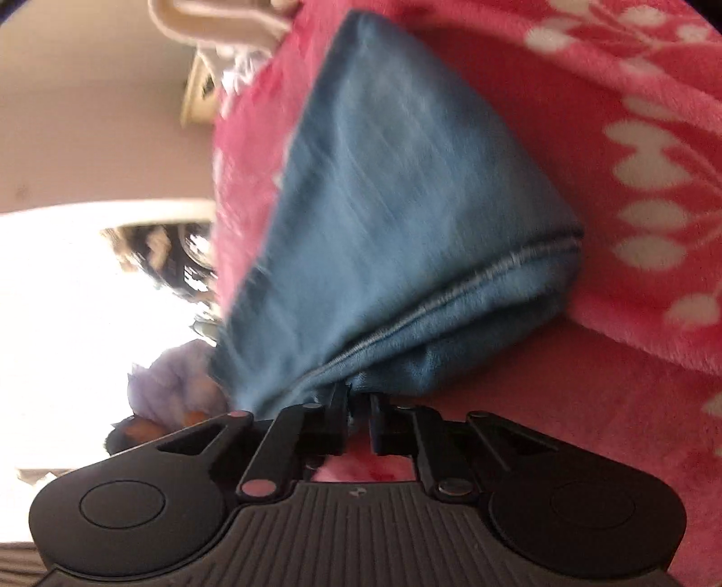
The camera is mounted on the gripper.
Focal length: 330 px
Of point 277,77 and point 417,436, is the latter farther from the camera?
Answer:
no
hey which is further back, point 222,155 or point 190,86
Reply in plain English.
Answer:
Farther: point 190,86
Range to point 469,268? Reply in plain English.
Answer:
That's 9.9 centimeters.
